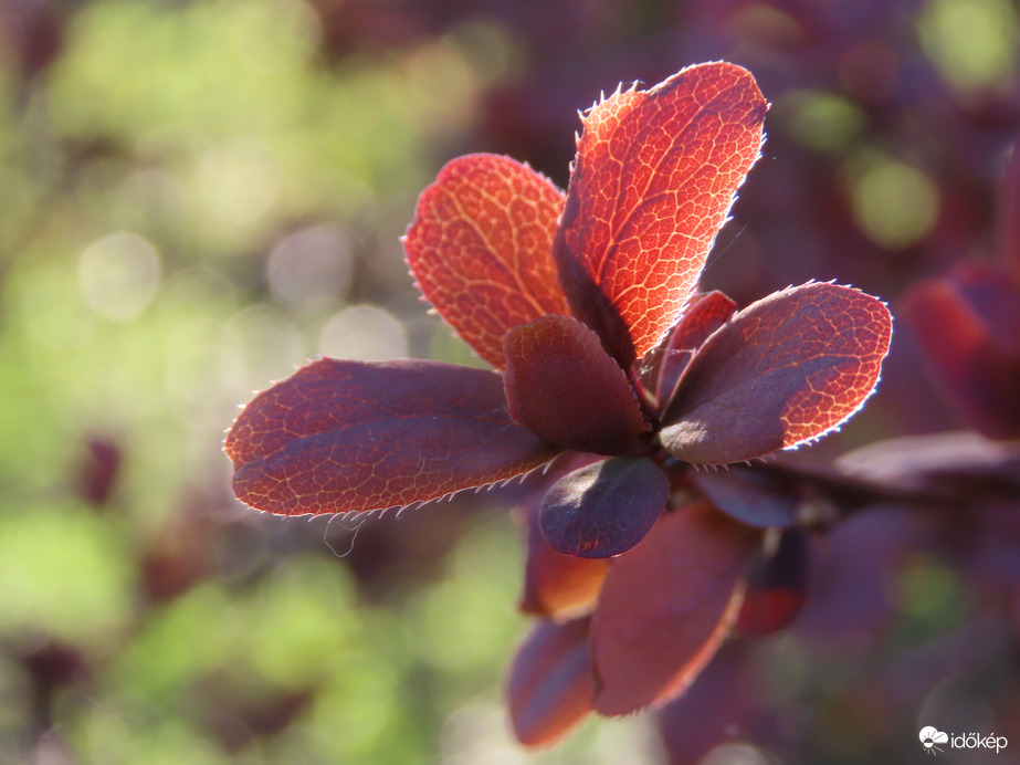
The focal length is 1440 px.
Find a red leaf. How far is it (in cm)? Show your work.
Pixel: (375, 438)
Opposite edges: (227, 449), (554, 451)
Span in the image = √((554 − 227)² + (451 − 449)²) = 327 px
Physical span ≈ 2.0 cm
Distance from the camera = focal length × physical span / span in the image = 1440 × 2.0 / 327 = 8.8 cm
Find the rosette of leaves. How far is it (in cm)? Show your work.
Pixel: (590, 394)
Opposite edges: (518, 736), (723, 62)
Span in the image = √((723 − 518)² + (736 − 62)²) = 704 px
Physical span ≈ 4.4 cm
Distance from the camera = focal length × physical span / span in the image = 1440 × 4.4 / 704 = 9.0 cm
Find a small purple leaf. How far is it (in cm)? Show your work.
Pixel: (570, 388)
Opposite edges: (511, 329), (641, 452)
Span in the image = √((641 − 511)² + (452 − 329)²) = 179 px
Physical span ≈ 1.1 cm
Distance from the camera = focal length × physical span / span in the image = 1440 × 1.1 / 179 = 8.8 cm
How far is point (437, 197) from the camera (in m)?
0.096
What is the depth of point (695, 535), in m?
0.103
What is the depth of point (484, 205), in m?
0.096
